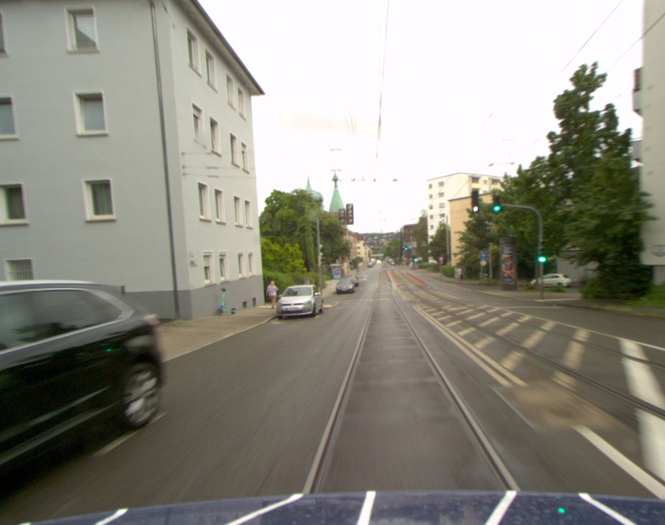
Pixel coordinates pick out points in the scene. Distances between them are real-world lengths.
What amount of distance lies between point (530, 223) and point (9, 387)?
120 feet

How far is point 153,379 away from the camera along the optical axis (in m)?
5.15

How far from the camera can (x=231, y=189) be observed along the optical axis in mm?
22430

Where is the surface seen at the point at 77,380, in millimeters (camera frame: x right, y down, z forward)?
(-2260, 1072, 3907)

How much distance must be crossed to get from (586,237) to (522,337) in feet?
40.2

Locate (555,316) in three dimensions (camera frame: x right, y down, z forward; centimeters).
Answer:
(827, 200, 1451)

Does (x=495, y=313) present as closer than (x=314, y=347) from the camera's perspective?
No

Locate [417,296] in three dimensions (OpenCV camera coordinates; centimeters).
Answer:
(673, 269, 3166)

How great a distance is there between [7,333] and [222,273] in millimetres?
17824

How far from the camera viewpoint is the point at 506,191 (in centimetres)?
3744

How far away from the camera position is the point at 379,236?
54.0 meters

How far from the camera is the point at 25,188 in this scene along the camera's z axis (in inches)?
693

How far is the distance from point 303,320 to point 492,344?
9922mm

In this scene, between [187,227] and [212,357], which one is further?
[187,227]

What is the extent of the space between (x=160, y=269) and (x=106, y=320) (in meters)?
13.2

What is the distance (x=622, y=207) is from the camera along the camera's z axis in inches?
683

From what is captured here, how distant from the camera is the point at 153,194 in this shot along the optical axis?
56.0ft

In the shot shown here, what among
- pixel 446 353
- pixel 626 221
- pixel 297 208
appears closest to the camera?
pixel 446 353

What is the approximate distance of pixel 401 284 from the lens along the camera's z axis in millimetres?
49181

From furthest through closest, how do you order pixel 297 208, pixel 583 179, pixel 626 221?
pixel 297 208 → pixel 583 179 → pixel 626 221

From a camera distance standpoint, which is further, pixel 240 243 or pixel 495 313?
pixel 240 243

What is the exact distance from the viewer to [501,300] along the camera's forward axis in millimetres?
24572

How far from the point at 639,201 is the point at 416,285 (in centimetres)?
3093
